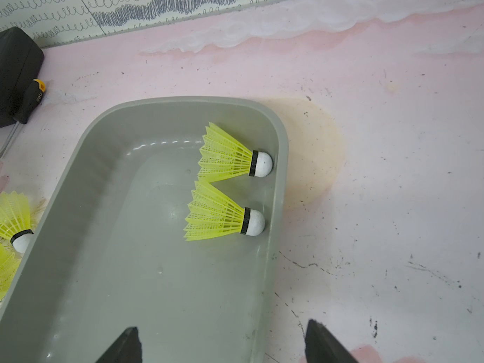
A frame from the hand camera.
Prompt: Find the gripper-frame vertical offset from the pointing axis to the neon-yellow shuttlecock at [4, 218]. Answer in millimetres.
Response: Move the gripper 73 mm down.

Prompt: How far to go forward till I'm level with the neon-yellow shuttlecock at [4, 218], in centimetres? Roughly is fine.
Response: 22 cm or so.

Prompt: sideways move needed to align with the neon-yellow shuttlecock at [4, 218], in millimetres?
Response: Looks like 303 mm to the left.

